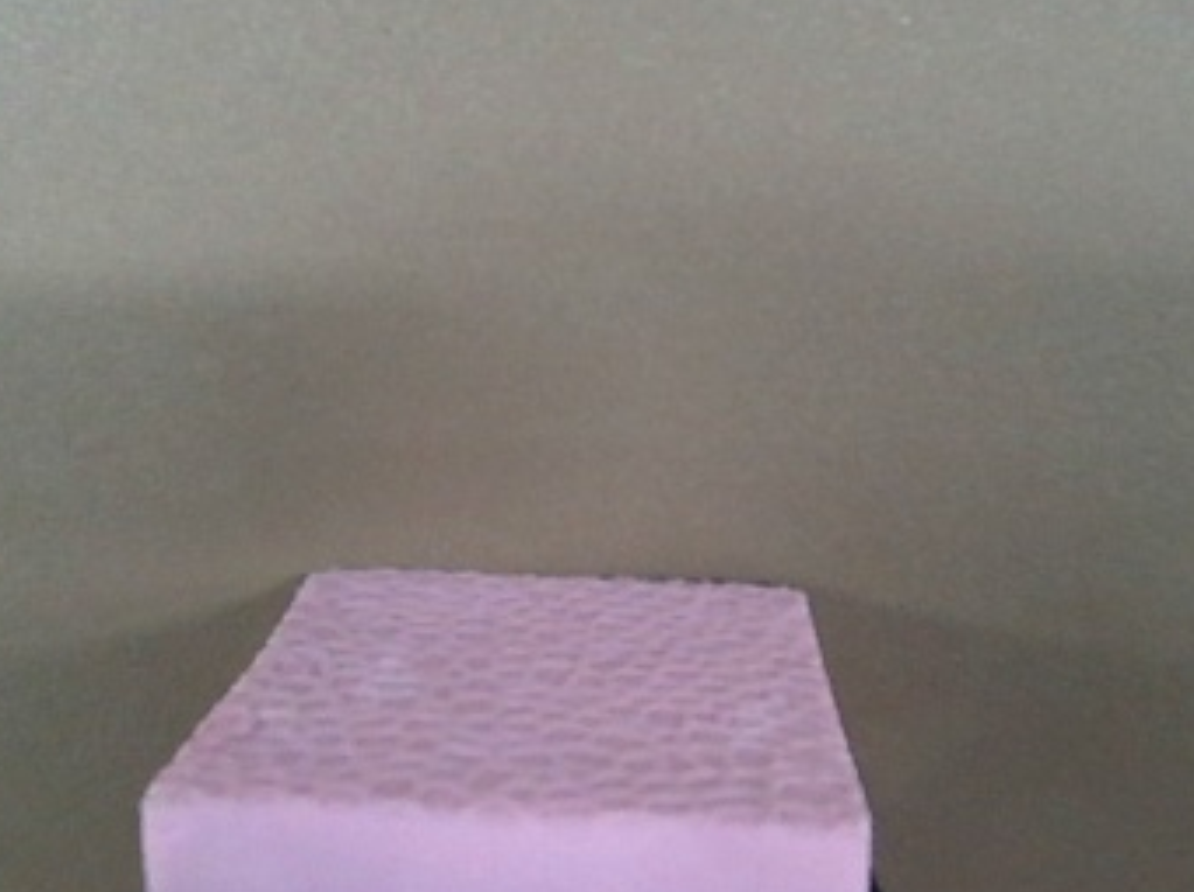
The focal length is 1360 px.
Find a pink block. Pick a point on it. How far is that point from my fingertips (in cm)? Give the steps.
Where the fingertips would meet: pixel (545, 877), depth ≈ 16.4 cm
Pink block: pixel (516, 785), depth ≈ 11.2 cm
Forward = object depth - fingertip depth = 11.2 - 16.4 = -5.2 cm
Right of the fingertips ≈ 0.1 cm
Down from the fingertips ≈ -2.7 cm
Total distance = √(forward² + right² + down²) = √((-5.2)² + 0.1² + (-2.7)²) = 5.9 cm
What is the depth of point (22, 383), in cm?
15.7
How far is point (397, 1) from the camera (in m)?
0.15
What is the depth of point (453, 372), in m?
0.16
